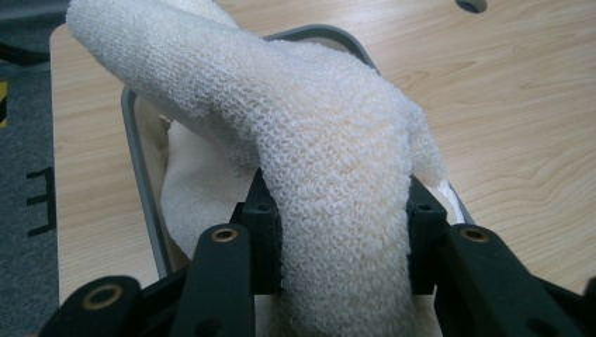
How far away does the tray at <137, 141> sit from the point where this was shot? Somewhere near 8.3 inches.
What distance is pixel <16, 152> from the camera at? Pixel <16, 152> sits about 36.5 inches away.
Which sits closer to the camera, pixel <24, 253> or pixel <227, 264>, in this frame? Pixel <227, 264> is closer to the camera.
Is it pixel <135, 239> or pixel <364, 134> that's farther from the camera? My answer is pixel <135, 239>.
What's the distance to pixel <522, 69> from the camera position? It's roughly 15.4 inches from the lens.
